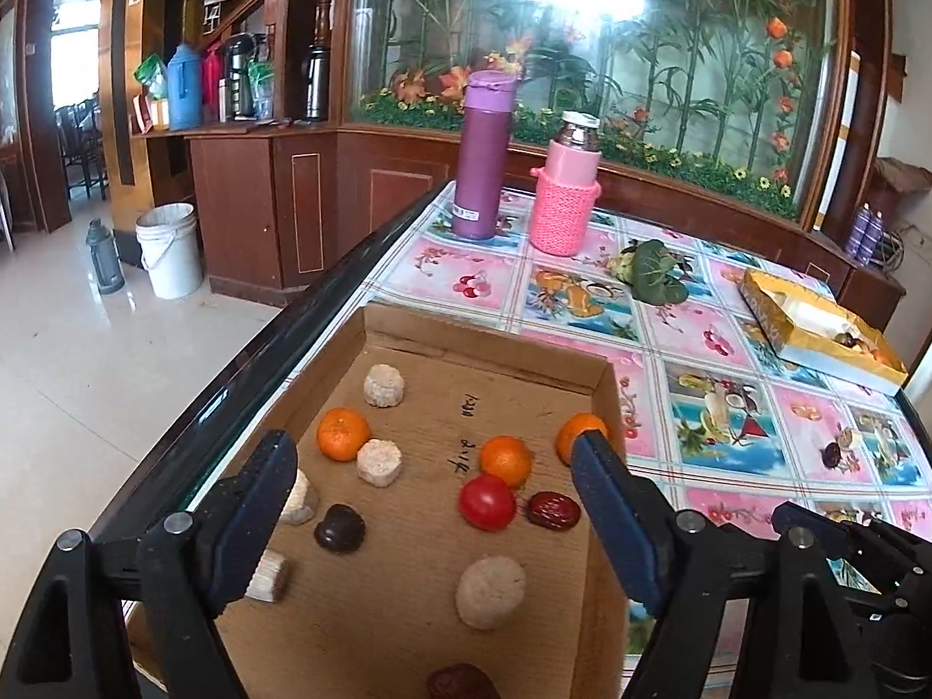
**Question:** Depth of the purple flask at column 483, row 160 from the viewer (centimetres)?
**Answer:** Close to 50.0 centimetres.

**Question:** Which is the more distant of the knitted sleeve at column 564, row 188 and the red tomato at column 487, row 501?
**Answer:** The knitted sleeve, by depth.

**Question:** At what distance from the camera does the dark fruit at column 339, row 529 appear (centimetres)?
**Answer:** 19.0 centimetres, roughly.

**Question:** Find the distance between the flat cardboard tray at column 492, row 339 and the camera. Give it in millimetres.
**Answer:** Roughly 321 millimetres from the viewpoint.

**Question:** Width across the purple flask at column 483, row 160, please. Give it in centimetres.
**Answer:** Probably around 6.0 centimetres.

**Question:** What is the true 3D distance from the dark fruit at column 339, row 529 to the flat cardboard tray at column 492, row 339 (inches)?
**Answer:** Looks like 7.3 inches.

